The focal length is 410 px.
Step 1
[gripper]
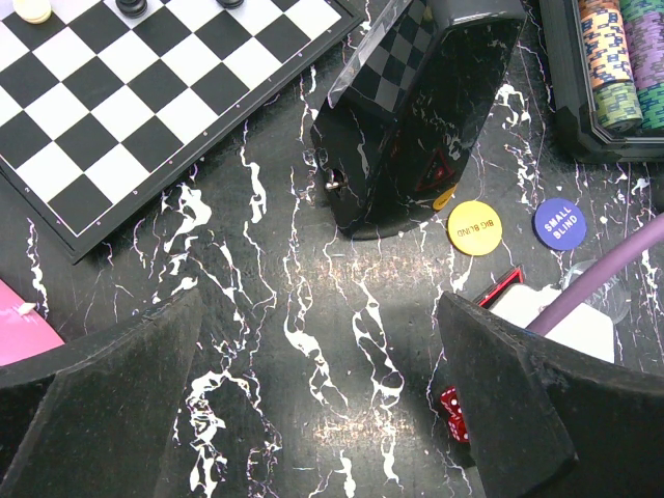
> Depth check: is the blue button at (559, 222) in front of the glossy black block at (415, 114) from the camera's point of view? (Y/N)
N
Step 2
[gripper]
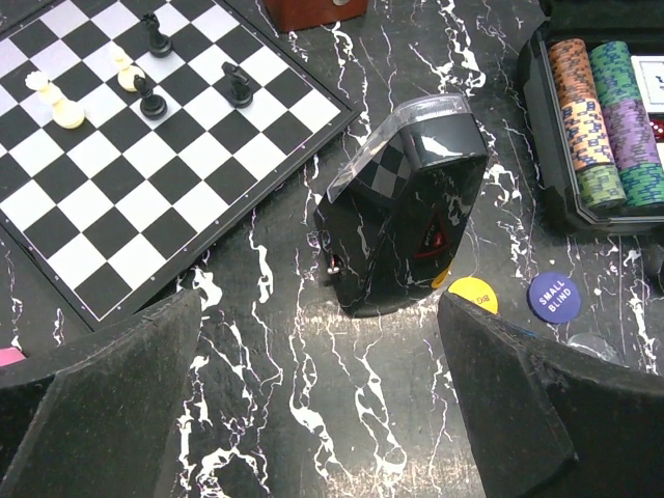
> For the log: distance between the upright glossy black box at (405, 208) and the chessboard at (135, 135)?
28.4 centimeters
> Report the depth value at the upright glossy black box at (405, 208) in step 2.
21.1 centimeters
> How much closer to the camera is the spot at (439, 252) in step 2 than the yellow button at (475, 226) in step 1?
7.5 centimeters
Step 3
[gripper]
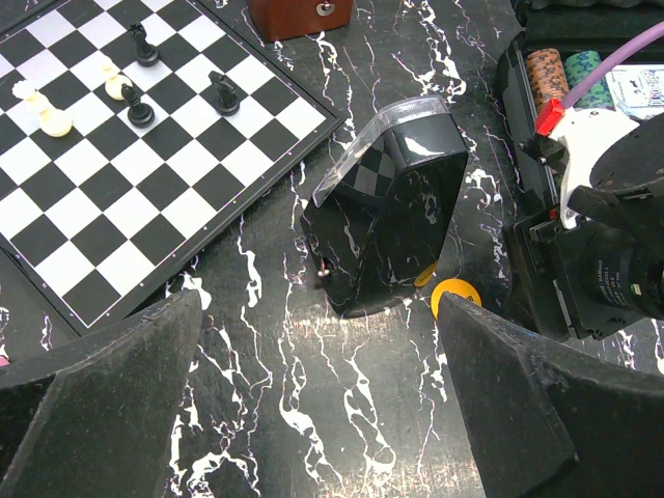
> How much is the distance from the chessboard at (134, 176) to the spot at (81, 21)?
19.3 centimeters
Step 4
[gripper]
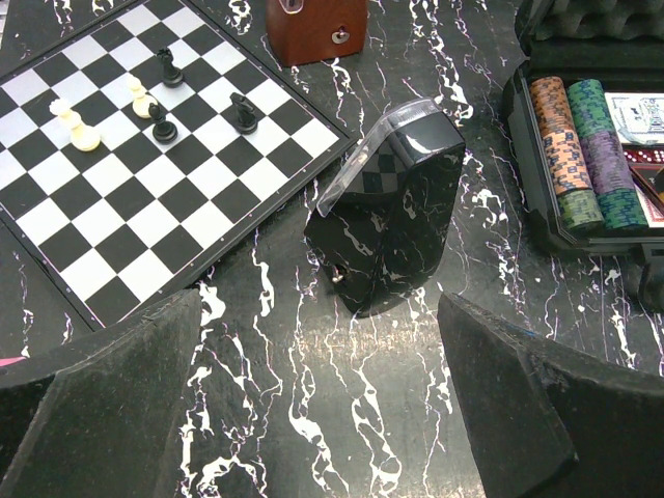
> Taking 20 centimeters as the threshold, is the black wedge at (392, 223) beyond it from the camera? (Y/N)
Y
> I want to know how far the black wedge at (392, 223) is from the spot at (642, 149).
36.9 centimeters
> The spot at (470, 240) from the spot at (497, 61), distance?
24.8 centimeters
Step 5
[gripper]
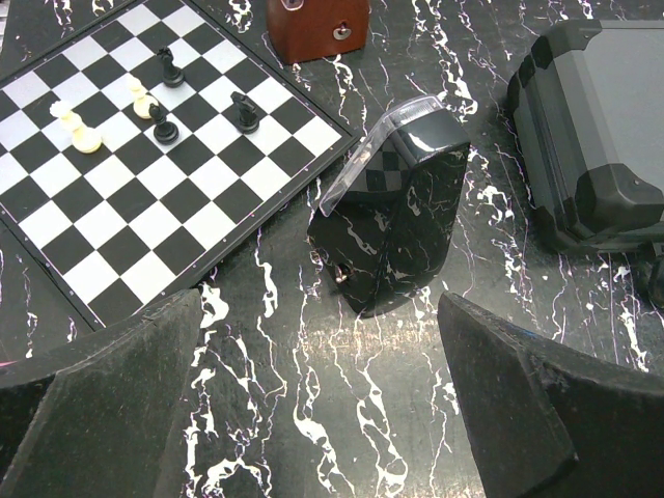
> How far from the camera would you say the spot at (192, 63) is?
43.9 centimeters
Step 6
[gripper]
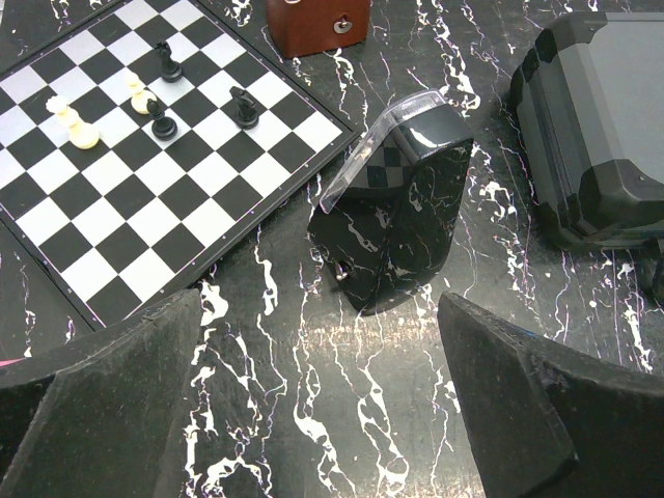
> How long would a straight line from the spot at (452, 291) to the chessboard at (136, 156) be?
33.1 centimeters
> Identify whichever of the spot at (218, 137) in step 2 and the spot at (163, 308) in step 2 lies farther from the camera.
the spot at (218, 137) in step 2
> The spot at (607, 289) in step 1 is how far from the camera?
34.7 centimeters
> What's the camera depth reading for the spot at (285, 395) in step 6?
35.0 centimeters
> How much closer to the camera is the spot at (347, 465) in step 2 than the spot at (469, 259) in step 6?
6.9 centimeters
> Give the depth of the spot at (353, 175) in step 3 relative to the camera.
24.3 centimeters
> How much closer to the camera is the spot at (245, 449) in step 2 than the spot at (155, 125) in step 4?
7.1 centimeters
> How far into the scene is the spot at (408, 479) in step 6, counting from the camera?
33.3 centimeters
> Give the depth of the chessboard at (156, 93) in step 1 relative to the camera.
32.6 centimeters
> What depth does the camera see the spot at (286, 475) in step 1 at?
30.4 centimeters
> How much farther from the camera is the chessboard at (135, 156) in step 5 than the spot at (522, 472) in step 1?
29.4 centimeters
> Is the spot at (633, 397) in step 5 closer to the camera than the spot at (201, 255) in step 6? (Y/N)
Y
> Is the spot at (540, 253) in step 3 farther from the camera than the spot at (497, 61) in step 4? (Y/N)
N
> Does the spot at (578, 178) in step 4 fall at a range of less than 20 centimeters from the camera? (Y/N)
N
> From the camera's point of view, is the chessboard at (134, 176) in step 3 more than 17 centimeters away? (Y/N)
Y
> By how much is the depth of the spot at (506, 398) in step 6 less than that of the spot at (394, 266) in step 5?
18.7 centimeters
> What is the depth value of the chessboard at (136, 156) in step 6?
39.2 centimeters
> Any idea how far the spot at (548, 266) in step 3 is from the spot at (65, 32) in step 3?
49.8 centimeters
